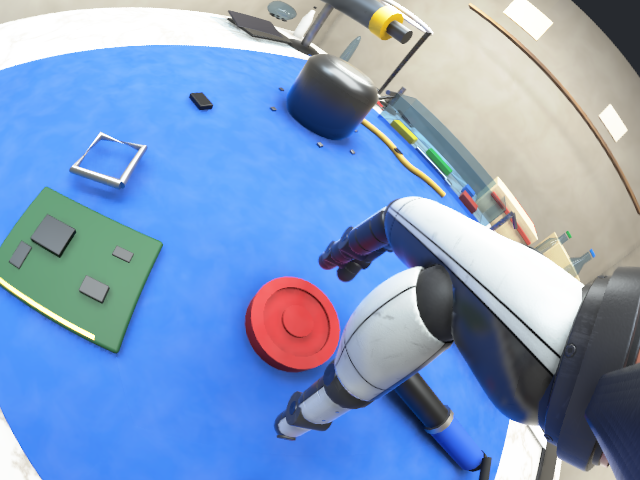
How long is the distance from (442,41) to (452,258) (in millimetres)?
2894

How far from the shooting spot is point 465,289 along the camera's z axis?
83 millimetres

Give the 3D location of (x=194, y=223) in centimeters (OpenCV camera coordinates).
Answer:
(-15.1, -2.0, 30.6)

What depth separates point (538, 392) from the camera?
0.052 m

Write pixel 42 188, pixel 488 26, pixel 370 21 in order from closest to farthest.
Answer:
pixel 42 188 → pixel 370 21 → pixel 488 26

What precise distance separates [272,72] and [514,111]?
2.335m

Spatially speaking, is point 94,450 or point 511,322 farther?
point 94,450

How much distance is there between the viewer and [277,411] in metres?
0.234

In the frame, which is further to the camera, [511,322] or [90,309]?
[90,309]

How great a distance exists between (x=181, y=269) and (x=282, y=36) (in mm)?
1227

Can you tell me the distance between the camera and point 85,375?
155 millimetres

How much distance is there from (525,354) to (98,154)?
441mm

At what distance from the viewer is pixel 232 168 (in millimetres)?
391

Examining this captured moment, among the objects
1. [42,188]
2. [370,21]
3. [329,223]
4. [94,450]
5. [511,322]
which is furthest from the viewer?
[370,21]

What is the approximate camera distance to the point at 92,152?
0.268 metres

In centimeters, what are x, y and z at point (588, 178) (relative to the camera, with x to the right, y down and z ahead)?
(246.8, -56.5, 161.2)

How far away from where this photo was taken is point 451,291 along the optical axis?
91 millimetres

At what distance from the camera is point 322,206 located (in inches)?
17.75

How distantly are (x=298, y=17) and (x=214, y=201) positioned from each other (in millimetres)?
2821

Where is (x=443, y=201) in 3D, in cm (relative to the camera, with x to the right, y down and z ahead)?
(38.3, -11.9, 78.7)

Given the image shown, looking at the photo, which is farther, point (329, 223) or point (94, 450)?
point (329, 223)

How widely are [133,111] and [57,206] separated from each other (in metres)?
0.224

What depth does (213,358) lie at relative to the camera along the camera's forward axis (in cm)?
23.4
